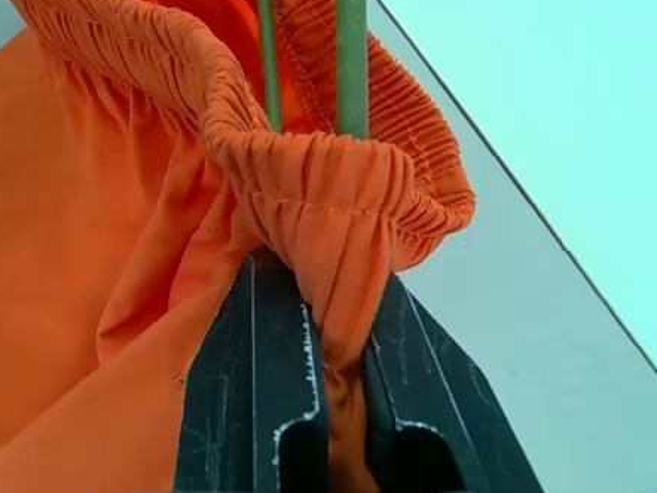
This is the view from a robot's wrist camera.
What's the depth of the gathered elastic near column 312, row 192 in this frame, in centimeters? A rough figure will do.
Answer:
7 cm
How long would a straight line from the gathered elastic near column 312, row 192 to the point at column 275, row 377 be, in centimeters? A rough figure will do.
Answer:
2 cm
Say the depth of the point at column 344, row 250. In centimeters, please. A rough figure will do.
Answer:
7 cm
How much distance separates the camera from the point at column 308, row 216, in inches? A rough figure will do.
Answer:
3 in
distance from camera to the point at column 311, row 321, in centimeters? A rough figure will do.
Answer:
7 cm
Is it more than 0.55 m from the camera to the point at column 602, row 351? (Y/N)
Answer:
N
